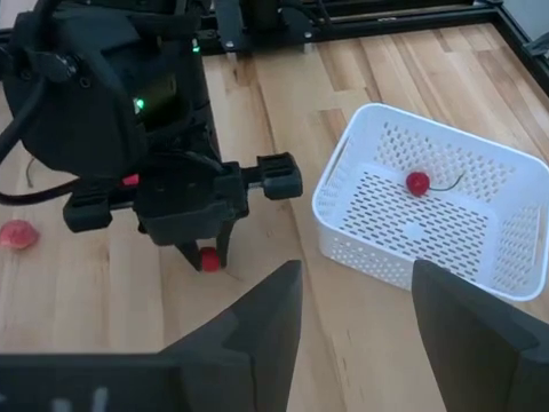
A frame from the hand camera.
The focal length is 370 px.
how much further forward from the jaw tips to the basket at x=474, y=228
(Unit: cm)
26.7 cm.
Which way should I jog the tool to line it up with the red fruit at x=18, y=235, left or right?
Left.
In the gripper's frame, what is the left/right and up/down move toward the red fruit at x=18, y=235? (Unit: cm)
Left 30.1 cm; down 8.9 cm.
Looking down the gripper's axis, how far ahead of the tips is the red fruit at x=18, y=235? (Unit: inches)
8.6 in.
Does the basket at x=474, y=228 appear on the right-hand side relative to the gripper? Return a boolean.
True
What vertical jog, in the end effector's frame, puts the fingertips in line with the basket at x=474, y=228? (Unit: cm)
Down 10.2 cm.
